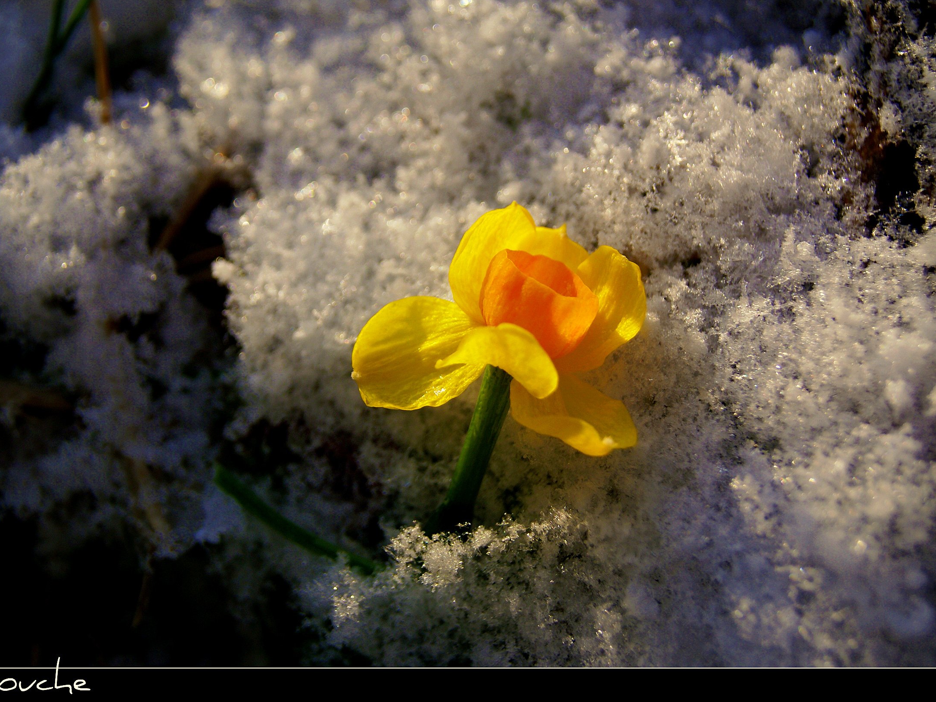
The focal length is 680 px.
Operator: So how far away from us is the curved grass blade at (x=73, y=17) in this picture? Roughly is fine.
Robot: 5 inches
